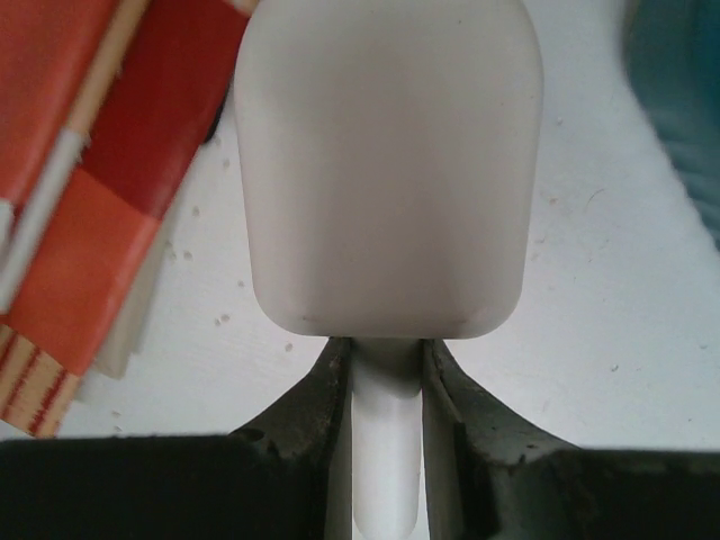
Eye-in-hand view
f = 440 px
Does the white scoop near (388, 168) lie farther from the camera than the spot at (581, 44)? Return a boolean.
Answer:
False
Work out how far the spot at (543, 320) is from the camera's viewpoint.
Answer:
About 22.7 cm from the camera.
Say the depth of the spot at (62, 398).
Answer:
That's 21.7 cm.
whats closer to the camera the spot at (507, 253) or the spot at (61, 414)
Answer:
Closer: the spot at (507, 253)
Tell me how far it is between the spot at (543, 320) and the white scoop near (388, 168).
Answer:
approx 15.9 cm
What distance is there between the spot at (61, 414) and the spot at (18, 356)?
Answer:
About 3.6 cm, straight-line.
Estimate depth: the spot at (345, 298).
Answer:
The depth is 11.1 cm.
